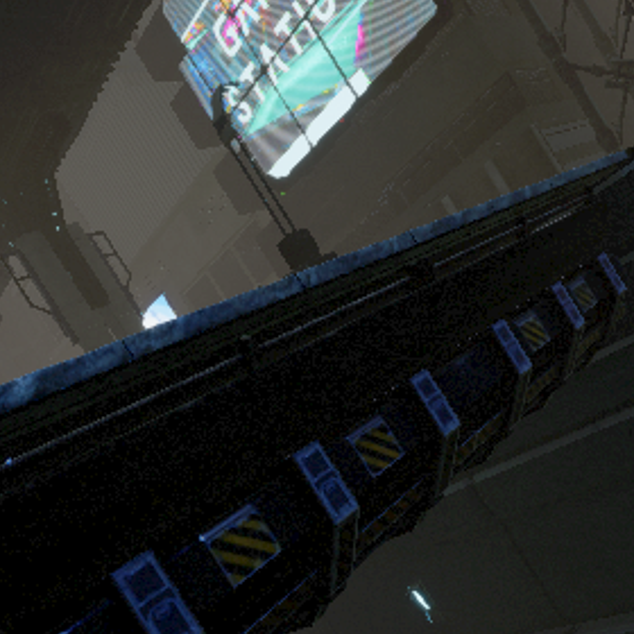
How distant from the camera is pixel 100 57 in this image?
22.2m

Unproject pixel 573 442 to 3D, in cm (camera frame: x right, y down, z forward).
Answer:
(382, 187, 1016)

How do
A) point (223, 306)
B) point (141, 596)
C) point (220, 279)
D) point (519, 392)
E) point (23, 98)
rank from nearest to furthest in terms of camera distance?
point (141, 596), point (223, 306), point (519, 392), point (23, 98), point (220, 279)

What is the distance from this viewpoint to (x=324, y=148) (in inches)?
983

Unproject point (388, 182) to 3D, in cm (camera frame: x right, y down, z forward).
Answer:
(263, -460, 2569)

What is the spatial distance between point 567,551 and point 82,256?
1851 centimetres

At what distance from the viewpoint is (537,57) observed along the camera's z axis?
22.4m

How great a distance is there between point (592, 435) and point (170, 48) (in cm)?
2396

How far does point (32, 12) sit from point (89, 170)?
2403 cm

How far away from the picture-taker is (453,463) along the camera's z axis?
19.0 feet

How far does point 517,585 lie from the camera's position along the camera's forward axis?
39.2 feet

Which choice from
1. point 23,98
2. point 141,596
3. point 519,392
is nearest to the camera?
point 141,596

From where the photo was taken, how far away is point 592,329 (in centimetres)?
828

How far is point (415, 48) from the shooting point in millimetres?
21647

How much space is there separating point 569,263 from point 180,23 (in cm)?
2291

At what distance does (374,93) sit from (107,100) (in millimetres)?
20860

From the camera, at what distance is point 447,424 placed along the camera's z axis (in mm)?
5535

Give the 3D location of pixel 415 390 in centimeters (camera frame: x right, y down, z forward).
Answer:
(78, 58, 552)

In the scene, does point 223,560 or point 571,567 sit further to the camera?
point 571,567

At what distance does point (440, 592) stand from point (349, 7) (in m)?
17.4

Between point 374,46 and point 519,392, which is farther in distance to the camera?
point 374,46

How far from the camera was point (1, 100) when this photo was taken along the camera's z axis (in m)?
21.6

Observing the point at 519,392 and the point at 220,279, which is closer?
the point at 519,392
